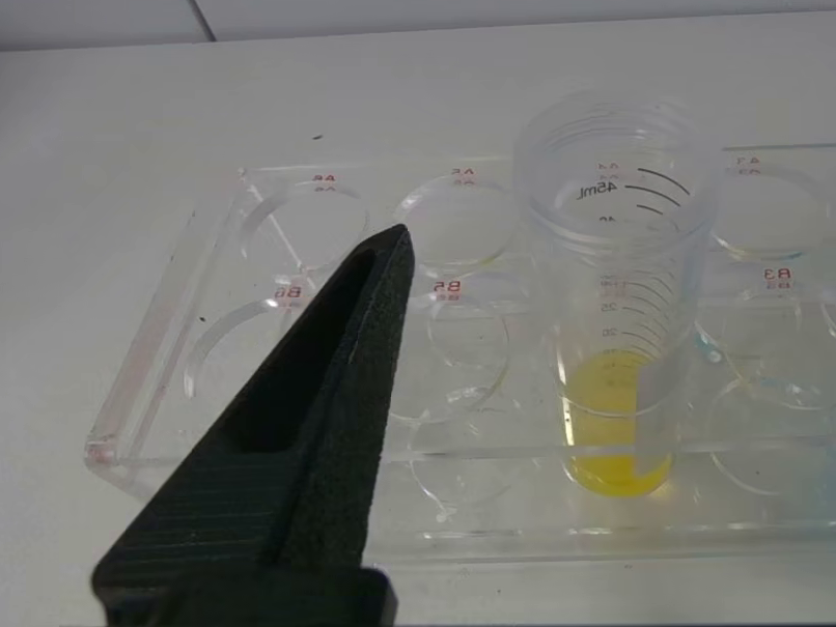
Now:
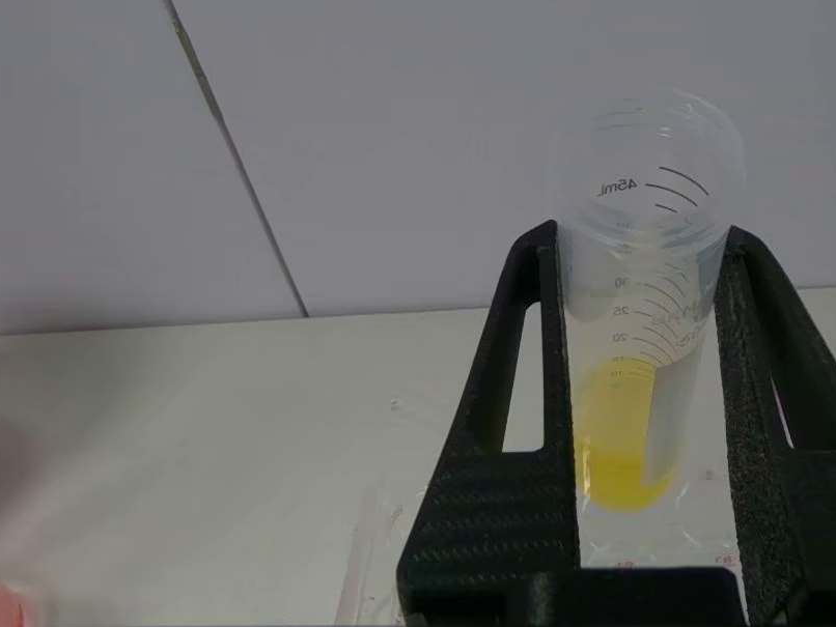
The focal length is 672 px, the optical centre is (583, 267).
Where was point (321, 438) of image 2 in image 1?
[218, 173]
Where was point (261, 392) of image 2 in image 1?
[146, 122]
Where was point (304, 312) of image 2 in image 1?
[210, 36]
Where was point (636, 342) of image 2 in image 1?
moved
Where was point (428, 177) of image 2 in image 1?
out of view
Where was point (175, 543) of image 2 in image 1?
[17, 289]
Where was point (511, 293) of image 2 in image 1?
on the gripper
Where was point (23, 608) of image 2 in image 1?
out of view
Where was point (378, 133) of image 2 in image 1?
out of view
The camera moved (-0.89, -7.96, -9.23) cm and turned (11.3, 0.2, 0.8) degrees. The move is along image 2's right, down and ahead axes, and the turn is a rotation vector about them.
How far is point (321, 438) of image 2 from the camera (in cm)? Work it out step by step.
Same point in image 1: (218, 173)
Lens distortion: small
Corrected for the turn = (218, 173) rotated by (-11.3, -0.2, -0.8) degrees = (217, 311)
Parallax in y = 311 − 438 = -127 px
Pixels from centre = 311 − 267 = 44 px
Depth = (focal length × move down − pixels from centre × move ahead) ÷ parallax = (672 × (-7.96) − 44 × (-9.23)) ÷ (-127) = (-5349.12 − (-406.12)) ÷ (-127) = -4943 ÷ (-127) = 38.9 cm
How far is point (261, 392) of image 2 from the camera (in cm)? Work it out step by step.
Same point in image 1: (146, 122)
Lens distortion: small
Corrected for the turn = (146, 122) rotated by (-11.3, -0.2, -0.8) degrees = (151, 263)
Parallax in y = 263 − 392 = -129 px
Pixels from centre = 263 − 267 = -4 px
Depth = (focal length × move down − pixels from centre × move ahead) ÷ parallax = (672 × (-7.96) − (-4) × (-9.23)) ÷ (-129) = (-5349.12 − 36.92) ÷ (-129) = -5386.04 ÷ (-129) = 41.8 cm
